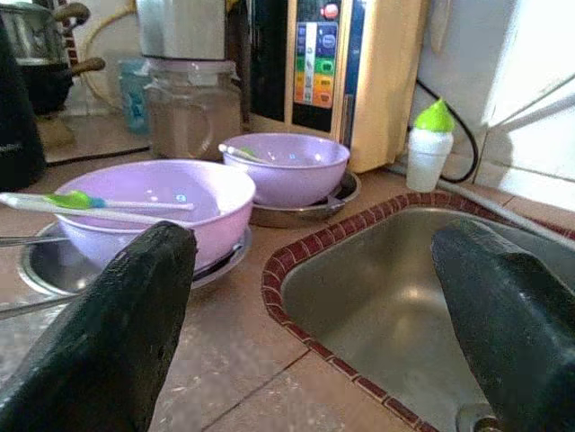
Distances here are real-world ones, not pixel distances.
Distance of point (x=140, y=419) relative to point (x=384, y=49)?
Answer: Going straight from point (x=384, y=49) to point (x=140, y=419) covers 45.4 centimeters.
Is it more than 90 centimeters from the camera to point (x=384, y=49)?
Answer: no
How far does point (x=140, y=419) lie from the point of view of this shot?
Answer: Along the camera's viewing axis, point (x=140, y=419) is 6.7 centimeters out.
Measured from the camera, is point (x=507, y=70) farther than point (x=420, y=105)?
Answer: no
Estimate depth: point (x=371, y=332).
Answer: Point (x=371, y=332) appears at a camera distance of 44.9 centimeters.
